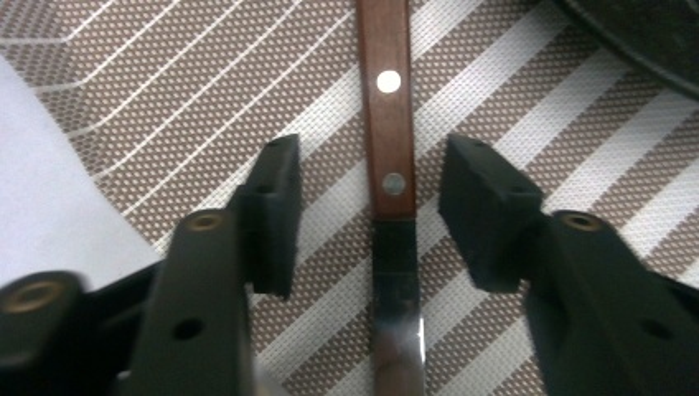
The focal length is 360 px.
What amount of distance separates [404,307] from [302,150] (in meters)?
0.054

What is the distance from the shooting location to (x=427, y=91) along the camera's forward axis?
0.348 feet

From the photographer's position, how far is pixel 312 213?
10.7 cm

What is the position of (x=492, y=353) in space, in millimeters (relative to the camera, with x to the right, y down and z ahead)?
(43, 47, 108)

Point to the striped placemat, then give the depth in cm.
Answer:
(528, 141), 10.7 cm

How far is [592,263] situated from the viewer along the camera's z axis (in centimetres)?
6.1

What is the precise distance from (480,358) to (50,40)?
15.6 cm

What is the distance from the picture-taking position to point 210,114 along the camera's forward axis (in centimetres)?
10.6

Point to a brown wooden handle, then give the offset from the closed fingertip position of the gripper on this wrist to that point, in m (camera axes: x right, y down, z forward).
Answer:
(388,124), offset (0.006, -0.016, -0.009)

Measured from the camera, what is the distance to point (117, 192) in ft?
0.345

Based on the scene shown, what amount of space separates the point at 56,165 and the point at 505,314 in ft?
0.465

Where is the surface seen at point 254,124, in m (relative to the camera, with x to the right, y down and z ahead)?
(-0.028, -0.022, 0.106)

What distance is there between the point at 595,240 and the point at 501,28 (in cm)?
7.1

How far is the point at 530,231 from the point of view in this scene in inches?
2.85

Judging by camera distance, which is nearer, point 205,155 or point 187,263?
point 187,263

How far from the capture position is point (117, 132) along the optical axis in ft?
0.345

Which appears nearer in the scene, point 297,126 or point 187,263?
point 187,263

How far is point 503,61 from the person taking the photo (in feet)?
0.350
